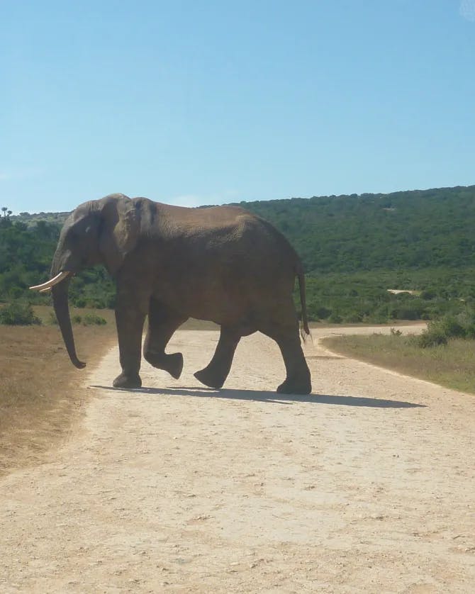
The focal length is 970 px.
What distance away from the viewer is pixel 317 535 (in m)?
6.20

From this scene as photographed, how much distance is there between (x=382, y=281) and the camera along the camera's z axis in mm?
73375

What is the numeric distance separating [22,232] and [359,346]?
35853 millimetres

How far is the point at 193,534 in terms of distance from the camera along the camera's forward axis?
6137 millimetres

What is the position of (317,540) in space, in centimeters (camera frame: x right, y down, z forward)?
(50, 152, 609)

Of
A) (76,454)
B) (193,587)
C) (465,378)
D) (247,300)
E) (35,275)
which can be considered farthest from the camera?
(35,275)

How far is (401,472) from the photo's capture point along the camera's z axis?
8.31 metres

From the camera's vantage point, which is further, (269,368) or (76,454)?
(269,368)

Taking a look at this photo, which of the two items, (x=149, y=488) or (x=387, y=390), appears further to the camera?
(x=387, y=390)

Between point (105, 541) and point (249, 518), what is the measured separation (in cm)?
111

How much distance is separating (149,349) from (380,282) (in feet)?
189

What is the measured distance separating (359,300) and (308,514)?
50.2m

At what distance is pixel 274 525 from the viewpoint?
6.41 m

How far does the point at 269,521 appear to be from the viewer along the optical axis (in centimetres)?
651

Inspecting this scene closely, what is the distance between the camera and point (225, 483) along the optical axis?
25.2 ft

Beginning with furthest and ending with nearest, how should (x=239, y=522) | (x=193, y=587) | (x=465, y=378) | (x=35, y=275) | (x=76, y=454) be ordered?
(x=35, y=275)
(x=465, y=378)
(x=76, y=454)
(x=239, y=522)
(x=193, y=587)

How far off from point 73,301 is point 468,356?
1078 inches

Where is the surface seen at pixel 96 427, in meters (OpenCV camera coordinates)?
(-1.52, 1.40, 10.43)

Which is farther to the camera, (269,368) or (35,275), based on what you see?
(35,275)

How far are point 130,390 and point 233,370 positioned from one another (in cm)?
480

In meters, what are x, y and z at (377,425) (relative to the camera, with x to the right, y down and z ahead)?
(1.62, 1.49, 11.23)

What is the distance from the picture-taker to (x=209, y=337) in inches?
1305

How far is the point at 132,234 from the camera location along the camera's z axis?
14.8 meters
